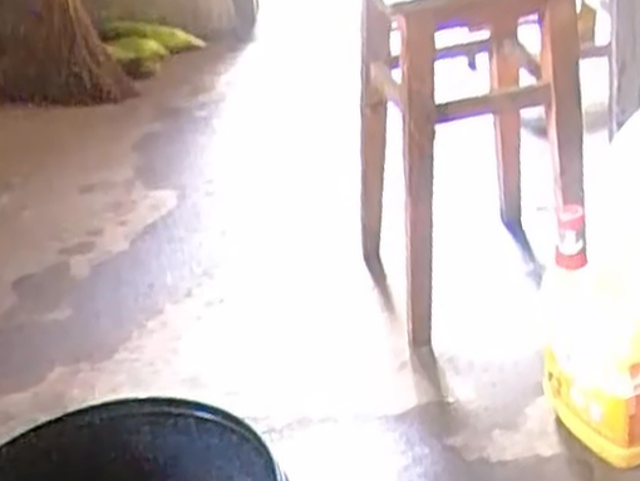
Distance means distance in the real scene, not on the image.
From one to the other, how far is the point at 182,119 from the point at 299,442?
53.40 inches

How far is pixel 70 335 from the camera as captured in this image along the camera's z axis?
145.5 centimetres

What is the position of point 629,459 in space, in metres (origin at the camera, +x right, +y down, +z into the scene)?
(0.324, 0.229, 0.954)

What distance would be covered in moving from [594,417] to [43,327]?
0.86m

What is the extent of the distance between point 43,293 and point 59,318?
8.5 centimetres

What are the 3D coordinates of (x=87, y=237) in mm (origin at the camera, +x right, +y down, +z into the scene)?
(-433, -4, 1787)

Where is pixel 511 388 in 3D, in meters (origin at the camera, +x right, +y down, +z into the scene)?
(0.239, 0.185, 1.150)

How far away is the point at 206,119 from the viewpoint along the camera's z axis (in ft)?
7.49

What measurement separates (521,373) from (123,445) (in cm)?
60.1

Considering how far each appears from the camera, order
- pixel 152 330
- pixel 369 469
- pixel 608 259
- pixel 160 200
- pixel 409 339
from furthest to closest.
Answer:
pixel 160 200 > pixel 152 330 > pixel 409 339 > pixel 369 469 > pixel 608 259

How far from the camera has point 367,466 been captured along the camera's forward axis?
1035 mm

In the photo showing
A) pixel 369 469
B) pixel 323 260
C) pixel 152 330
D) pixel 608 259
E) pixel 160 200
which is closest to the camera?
pixel 608 259

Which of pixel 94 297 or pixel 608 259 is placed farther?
pixel 94 297

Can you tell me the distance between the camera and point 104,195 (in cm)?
199.9

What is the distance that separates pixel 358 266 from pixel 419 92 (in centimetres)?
45.4

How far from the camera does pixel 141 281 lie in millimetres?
1510

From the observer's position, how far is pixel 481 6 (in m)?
1.12

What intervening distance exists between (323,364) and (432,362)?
5.87 inches

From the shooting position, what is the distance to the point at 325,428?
110.5 cm

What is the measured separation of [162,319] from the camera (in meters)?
1.39

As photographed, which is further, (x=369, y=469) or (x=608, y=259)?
(x=369, y=469)

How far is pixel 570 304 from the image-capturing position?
982mm
